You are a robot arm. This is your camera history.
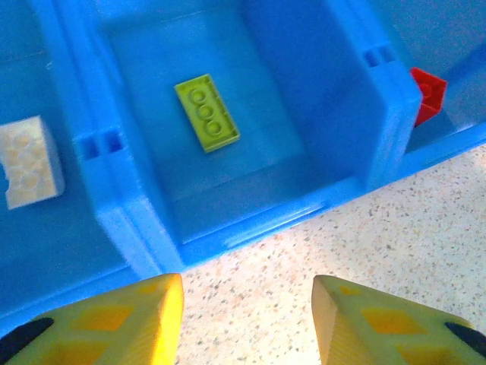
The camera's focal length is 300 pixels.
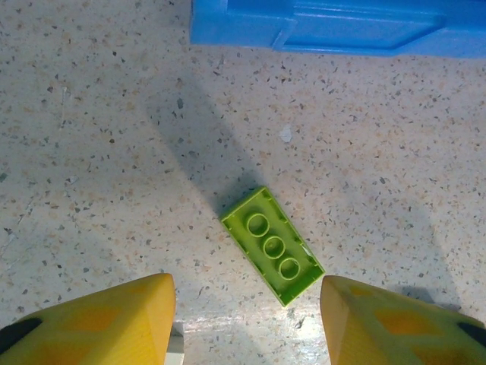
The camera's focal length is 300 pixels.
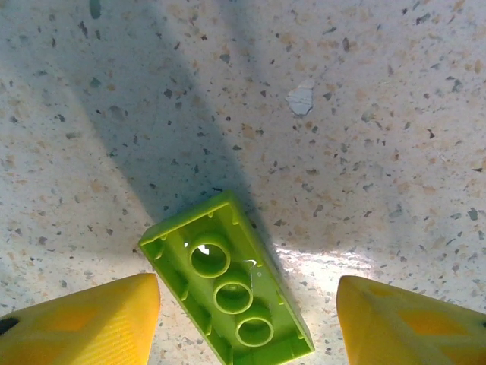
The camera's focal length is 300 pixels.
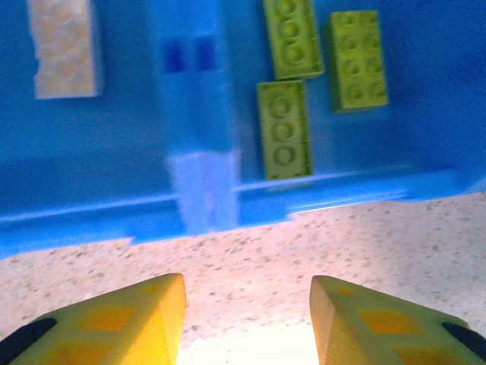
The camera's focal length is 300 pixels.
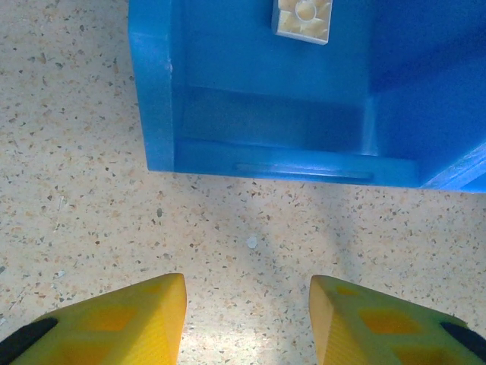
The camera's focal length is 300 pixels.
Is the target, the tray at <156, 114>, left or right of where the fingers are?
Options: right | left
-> left
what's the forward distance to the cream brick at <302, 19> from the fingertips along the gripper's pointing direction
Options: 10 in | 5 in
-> 5 in
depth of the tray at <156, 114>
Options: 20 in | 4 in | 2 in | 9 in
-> 4 in
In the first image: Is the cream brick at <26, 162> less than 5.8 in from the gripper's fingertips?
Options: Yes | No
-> No
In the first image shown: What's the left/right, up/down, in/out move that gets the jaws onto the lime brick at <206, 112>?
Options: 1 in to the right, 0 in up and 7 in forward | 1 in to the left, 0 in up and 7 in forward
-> 1 in to the left, 0 in up and 7 in forward
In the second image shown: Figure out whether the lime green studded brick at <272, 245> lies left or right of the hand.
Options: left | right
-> right
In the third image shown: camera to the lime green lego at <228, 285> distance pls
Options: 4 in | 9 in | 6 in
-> 4 in
